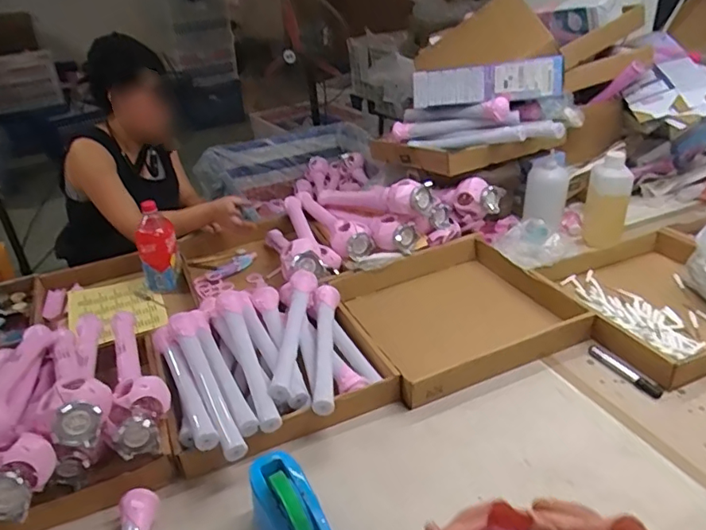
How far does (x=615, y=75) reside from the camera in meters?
1.538

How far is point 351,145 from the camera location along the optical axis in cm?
248.3

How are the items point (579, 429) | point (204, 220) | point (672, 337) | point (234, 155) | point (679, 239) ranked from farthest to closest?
point (234, 155), point (204, 220), point (679, 239), point (672, 337), point (579, 429)

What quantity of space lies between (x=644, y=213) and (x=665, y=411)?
0.852 meters

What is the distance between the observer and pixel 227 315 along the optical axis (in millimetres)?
1006

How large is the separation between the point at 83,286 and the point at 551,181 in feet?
4.011

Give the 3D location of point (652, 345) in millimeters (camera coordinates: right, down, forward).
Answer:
(513, 139, 968)

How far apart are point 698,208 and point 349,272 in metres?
0.986

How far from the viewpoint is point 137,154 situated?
1.544 metres

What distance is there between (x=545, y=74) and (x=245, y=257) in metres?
0.864

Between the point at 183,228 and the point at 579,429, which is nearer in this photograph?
the point at 579,429

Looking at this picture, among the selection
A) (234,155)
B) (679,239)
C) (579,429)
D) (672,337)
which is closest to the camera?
(579,429)

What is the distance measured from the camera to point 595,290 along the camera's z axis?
46.20 inches

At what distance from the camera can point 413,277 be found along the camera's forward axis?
4.222 feet

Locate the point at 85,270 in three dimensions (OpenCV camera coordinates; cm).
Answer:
(-69.8, 1.4, 136.0)

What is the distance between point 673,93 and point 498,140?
0.553 metres

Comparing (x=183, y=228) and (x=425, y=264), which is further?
(x=183, y=228)

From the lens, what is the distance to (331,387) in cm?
90.2

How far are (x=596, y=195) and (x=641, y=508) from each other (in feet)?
2.739

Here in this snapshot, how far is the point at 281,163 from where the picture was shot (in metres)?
2.444

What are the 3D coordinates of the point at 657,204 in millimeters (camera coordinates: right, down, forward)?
(861, -170, 1596)

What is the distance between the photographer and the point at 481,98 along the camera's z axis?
1.355 m

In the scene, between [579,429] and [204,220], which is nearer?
[579,429]
